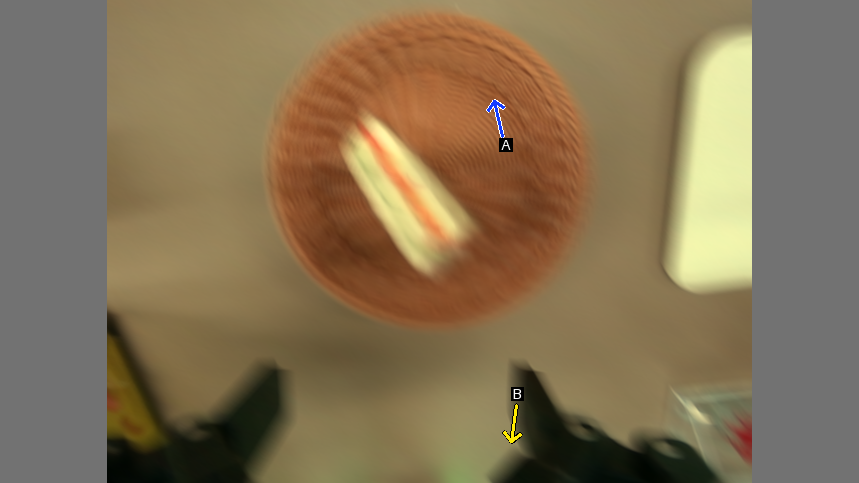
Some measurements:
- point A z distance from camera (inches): 14.6
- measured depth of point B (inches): 21.8
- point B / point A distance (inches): 18.1
